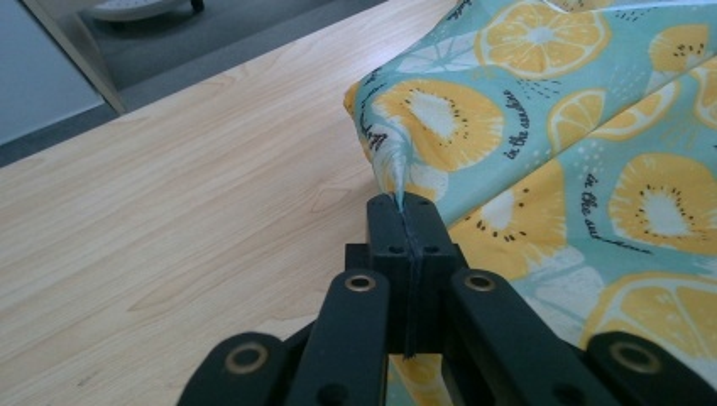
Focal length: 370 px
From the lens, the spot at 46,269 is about 24 cm away.
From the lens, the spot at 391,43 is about 35 cm away.
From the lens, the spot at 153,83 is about 127 cm away.
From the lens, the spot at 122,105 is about 118 cm away.
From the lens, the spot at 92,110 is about 112 cm away.
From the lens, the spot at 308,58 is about 35 cm away.
